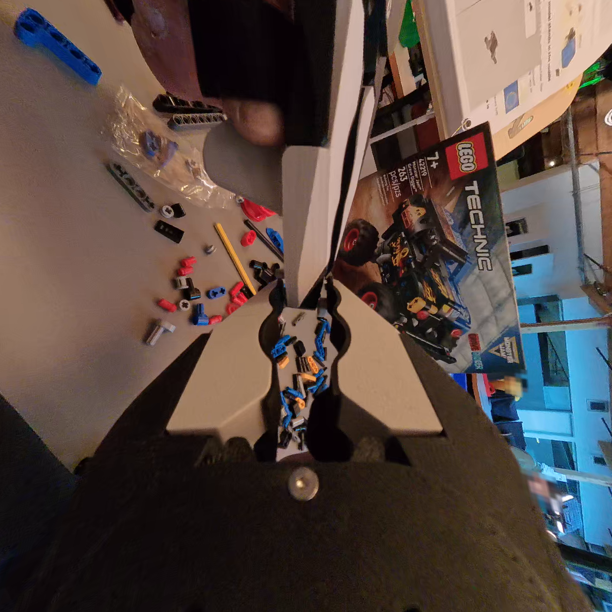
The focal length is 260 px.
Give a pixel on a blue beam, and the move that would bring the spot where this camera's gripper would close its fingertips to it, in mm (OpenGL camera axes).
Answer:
(56,46), offset (-130, 120, 19)

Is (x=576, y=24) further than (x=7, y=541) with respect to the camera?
Yes

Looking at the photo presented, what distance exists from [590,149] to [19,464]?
8.032m

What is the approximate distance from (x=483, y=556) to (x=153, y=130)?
0.246 m

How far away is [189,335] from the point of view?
0.577ft

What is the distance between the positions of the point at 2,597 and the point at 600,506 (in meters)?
8.438

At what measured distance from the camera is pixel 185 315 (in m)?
0.176

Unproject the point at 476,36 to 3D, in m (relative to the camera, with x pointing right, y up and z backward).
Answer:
(0.191, 0.303, -0.289)

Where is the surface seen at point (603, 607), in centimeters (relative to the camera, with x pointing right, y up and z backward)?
(488.6, -494.4, -421.6)

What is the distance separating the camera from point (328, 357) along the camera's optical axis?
0.315 metres

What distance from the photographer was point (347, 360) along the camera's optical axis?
0.082 m

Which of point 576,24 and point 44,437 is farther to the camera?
point 576,24

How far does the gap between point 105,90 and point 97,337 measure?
0.488ft

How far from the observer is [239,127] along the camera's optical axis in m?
0.088

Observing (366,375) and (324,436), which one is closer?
(366,375)

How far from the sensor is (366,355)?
84mm

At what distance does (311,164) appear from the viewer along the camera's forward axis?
0.272 feet

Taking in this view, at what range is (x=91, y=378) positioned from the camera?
0.130 meters
